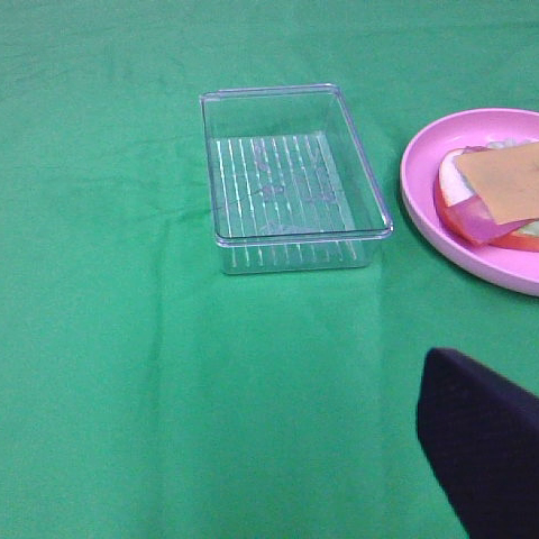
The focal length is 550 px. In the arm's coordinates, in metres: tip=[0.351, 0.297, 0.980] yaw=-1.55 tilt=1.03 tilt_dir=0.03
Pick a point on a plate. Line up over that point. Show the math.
Plate: at (528, 272)
Going straight down, the gripper lands: below the image
Error right in the image ≈ 0.258 m
Error up in the image ≈ 0.205 m
Image right, in the arm's axes = (cos(yaw), sin(yaw)) = (cos(-1.55), sin(-1.55)) = (0.021, -1.000)
Image up, in the arm's axes = (-sin(yaw), cos(yaw)) = (1.000, 0.021)
Move = error right × image right + error up × image up = 0.258 × (0.021, -1.000) + 0.205 × (1.000, 0.021) = (0.210, -0.254) m
New position = tip + move = (0.351, 0.297) + (0.210, -0.254) = (0.561, 0.043) m
Length of the move = √(0.210² + (-0.254)²) = 0.330 m
Already lined up (within 0.02 m)? 0.330 ≥ 0.02, so no
